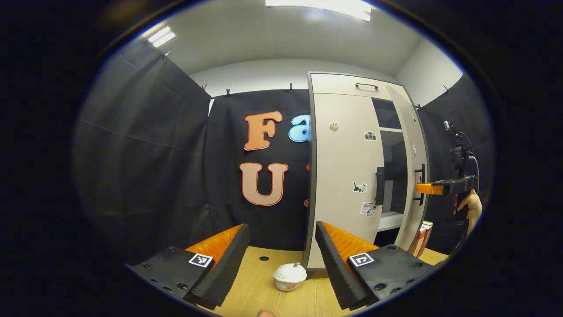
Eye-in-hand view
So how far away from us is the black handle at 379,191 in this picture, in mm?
Around 378 millimetres
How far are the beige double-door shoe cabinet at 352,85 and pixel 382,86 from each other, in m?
Around 0.187 metres
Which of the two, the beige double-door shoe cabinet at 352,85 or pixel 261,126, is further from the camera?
Pixel 261,126
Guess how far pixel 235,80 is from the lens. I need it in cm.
Around 181.4 centimetres
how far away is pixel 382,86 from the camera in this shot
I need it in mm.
Around 474 millimetres
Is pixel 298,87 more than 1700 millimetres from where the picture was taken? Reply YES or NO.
NO
